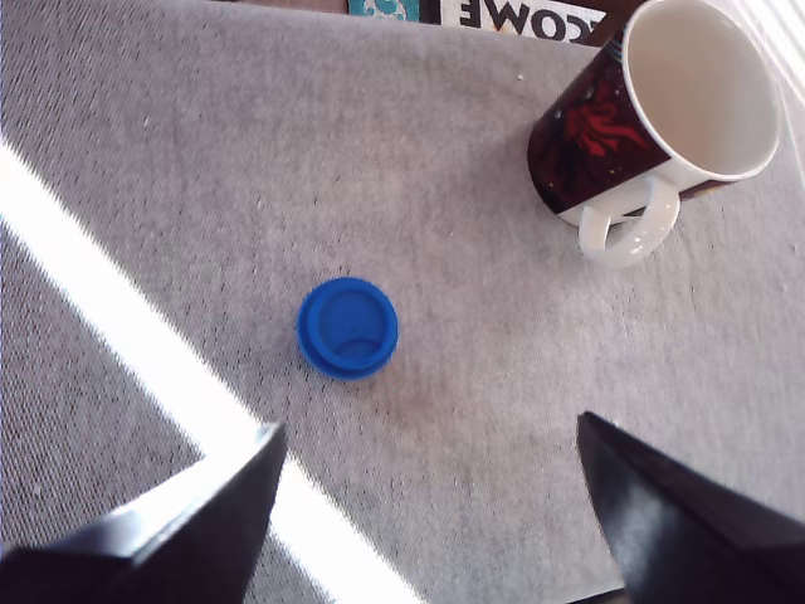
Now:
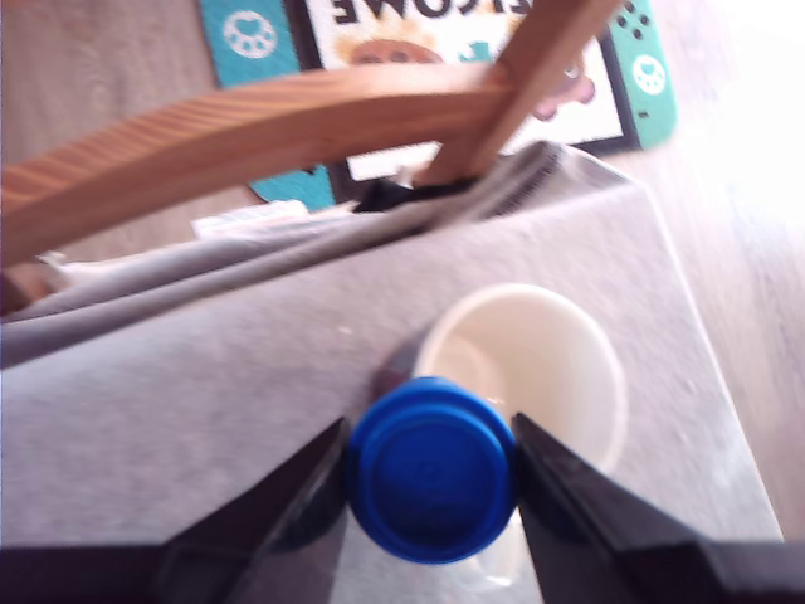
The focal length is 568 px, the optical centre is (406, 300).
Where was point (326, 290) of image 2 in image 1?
[511, 42]
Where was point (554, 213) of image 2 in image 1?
hidden
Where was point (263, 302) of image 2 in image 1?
[462, 30]
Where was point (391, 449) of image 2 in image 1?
moved
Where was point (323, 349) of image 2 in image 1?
[500, 84]
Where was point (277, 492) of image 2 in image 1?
on the gripper
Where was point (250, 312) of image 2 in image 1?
[451, 33]
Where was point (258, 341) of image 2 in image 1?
[452, 56]
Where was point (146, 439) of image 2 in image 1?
[356, 88]
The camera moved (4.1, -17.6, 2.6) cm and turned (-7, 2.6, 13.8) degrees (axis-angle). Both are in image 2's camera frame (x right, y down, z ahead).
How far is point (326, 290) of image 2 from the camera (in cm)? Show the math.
Match in image 1: (511, 42)
Lens distortion: small
Without the rotation = (511, 42) rotated by (7, -2.6, -13.8) degrees = (414, -61)
Parallax in y = -61 - 290 = -351 px
Pixels from centre = -61 - 300 = -361 px
Depth = (focal length * move down - pixels from centre * move ahead) / parallax = (568 * (-17.6) - (-361) * 2.6) / (-351) = (-9996.8 - (-938.6)) / (-351) = -9058.2 / (-351) = 25.8 cm
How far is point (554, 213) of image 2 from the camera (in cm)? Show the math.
Match in image 1: hidden, so can't triangulate
Depth ~ 30.9 cm
